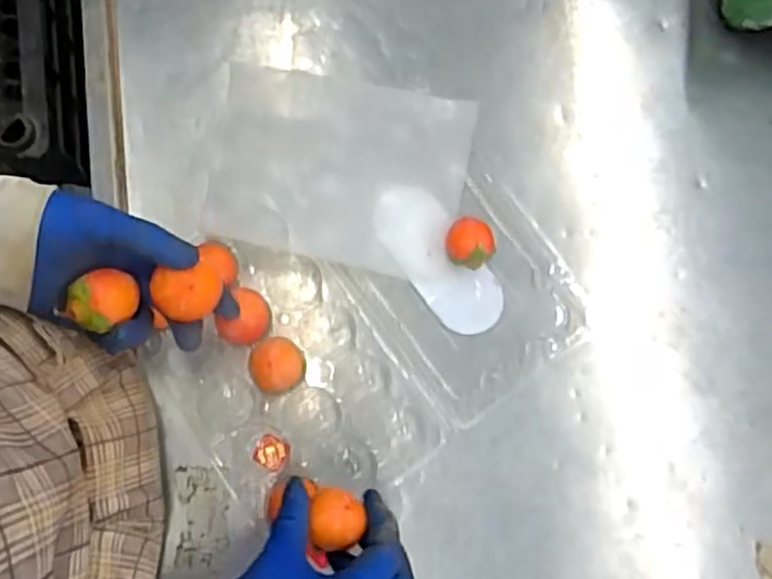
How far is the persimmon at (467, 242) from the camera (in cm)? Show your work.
Endpoints: (470, 216), (470, 269)
True span ≈ 4.0 cm
Span in the image = 269 − 216 = 53 px
Focal length ≈ 710 px
Distance from the camera = focal length × true span ÷ span in the image = 710 × 4.0 ÷ 53 = 53.6 cm
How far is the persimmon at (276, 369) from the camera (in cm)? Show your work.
Endpoints: (275, 336), (275, 395)
True span ≈ 4.3 cm
Span in the image = 395 − 336 = 59 px
Distance from the camera = focal length × true span ÷ span in the image = 710 × 4.3 ÷ 59 = 51.7 cm
